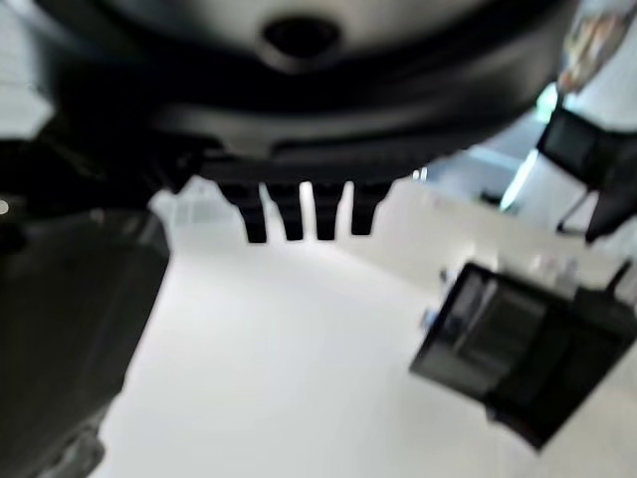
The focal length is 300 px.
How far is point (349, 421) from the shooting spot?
94.7 centimetres

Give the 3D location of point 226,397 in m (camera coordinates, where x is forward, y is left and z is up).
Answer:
(0.899, 0.271, -0.443)

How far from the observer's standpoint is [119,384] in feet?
0.266

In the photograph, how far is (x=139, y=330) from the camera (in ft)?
0.252

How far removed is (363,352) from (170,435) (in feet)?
2.363

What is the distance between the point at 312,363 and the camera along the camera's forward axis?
1.094 metres

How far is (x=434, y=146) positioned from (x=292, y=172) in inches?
1.29

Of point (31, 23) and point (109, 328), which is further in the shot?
point (109, 328)

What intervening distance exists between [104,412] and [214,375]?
97.2cm

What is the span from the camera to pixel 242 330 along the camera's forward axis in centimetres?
113.9

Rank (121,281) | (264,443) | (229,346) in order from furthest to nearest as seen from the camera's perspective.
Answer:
(229,346) > (264,443) > (121,281)

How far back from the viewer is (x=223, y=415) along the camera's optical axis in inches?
33.56

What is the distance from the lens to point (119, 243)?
6.3 centimetres

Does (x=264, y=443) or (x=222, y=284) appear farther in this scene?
(x=222, y=284)

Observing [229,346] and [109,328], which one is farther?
[229,346]

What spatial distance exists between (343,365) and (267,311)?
38.2 centimetres

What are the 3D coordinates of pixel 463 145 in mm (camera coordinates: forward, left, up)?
(60, -29, 21)

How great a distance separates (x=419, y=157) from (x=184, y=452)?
3.034 feet

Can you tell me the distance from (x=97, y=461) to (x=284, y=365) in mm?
948

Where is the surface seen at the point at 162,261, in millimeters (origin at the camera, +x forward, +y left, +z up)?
(72, 37, -3)

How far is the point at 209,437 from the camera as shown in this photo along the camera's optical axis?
79.0 cm

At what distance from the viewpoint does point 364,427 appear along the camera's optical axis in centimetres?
94.3

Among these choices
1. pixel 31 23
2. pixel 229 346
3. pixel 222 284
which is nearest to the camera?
pixel 31 23
